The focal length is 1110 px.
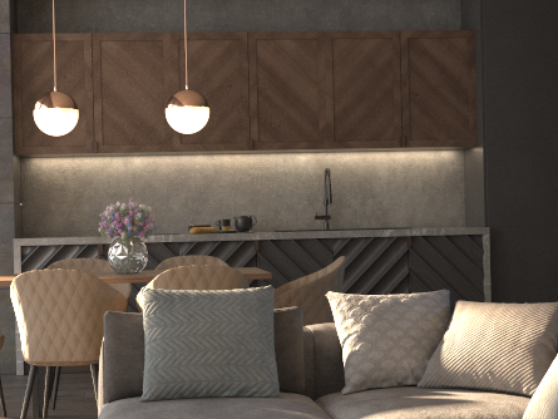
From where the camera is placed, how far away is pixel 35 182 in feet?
27.0

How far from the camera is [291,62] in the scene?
26.7 feet

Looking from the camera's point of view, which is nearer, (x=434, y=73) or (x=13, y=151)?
(x=13, y=151)

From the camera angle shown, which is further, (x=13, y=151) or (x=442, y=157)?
(x=442, y=157)

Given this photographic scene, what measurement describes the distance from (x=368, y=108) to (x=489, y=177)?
102 centimetres

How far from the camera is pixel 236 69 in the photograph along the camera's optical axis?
809 cm

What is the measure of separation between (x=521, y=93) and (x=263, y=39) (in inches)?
75.7

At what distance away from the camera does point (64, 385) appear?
7.10 metres

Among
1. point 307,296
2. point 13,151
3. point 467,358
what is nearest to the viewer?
point 467,358

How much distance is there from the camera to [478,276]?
807 cm

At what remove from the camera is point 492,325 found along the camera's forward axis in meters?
4.20

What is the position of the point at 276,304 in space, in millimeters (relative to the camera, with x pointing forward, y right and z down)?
(5702, -14, 488)

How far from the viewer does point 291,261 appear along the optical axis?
7.87 meters

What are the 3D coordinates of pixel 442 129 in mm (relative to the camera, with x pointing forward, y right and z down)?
(8283, 1208, -590)

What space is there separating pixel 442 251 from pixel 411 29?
179 cm

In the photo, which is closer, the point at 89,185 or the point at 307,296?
the point at 307,296

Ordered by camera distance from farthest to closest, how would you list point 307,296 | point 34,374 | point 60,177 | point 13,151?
point 60,177 → point 13,151 → point 307,296 → point 34,374

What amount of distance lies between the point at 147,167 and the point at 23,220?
3.31ft

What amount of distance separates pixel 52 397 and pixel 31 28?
3002 mm

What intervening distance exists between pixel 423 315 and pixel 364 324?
24 cm

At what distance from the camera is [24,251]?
767cm

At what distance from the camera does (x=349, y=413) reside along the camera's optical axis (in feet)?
12.8

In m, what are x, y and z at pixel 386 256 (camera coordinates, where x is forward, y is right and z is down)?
(7.99, 0.77, 0.34)
